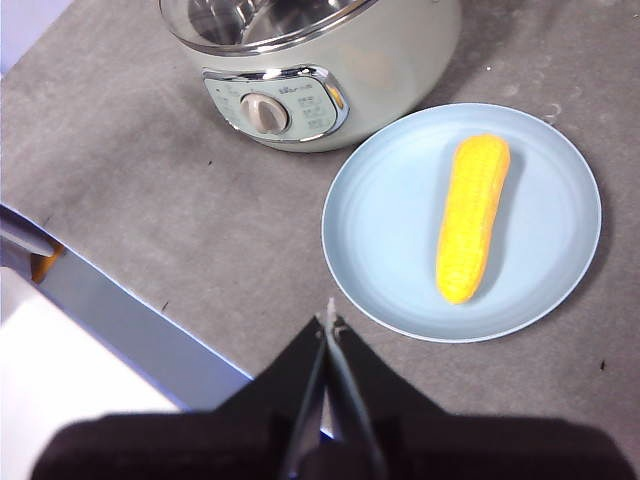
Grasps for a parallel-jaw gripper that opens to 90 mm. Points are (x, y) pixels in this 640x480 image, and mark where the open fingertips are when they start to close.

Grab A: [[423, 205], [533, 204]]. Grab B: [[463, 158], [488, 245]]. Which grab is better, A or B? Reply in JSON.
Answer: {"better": "A", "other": "finger_hits_object"}

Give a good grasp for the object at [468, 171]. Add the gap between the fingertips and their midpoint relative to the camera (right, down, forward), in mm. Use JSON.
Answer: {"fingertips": [[433, 223], [510, 230]], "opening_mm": 56, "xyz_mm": [108, -9, 343]}

